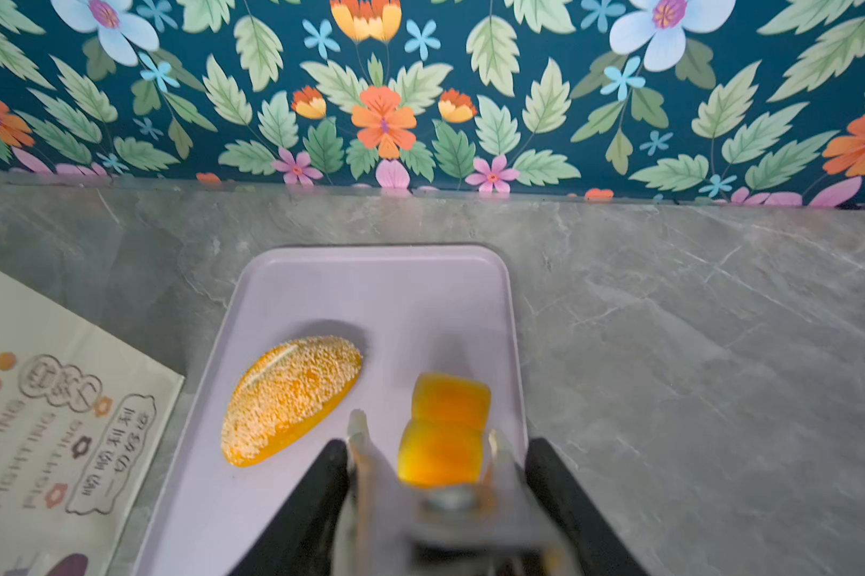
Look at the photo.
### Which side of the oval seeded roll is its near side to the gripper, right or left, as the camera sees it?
right

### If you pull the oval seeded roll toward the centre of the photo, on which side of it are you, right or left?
right

